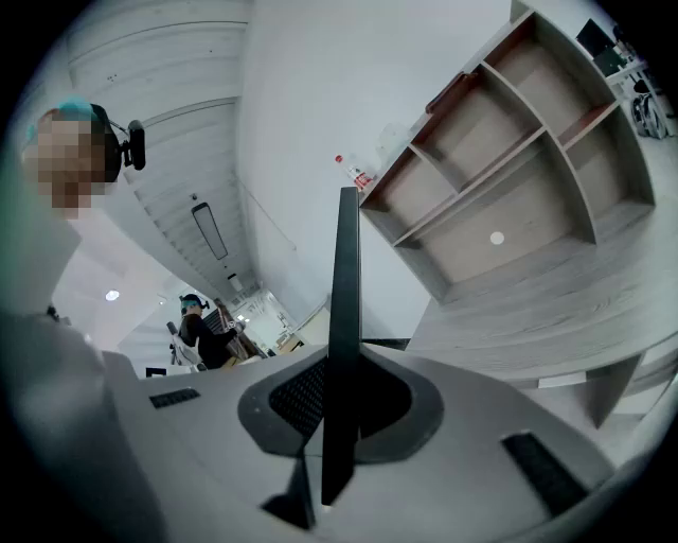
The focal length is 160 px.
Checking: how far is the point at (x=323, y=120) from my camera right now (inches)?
24.3 inches
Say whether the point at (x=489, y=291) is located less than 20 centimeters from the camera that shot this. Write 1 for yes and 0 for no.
0
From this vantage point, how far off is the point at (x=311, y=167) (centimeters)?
82.6 centimeters
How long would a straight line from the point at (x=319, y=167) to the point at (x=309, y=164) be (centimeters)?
8.3 centimeters
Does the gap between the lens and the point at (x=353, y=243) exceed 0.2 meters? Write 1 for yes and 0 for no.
0
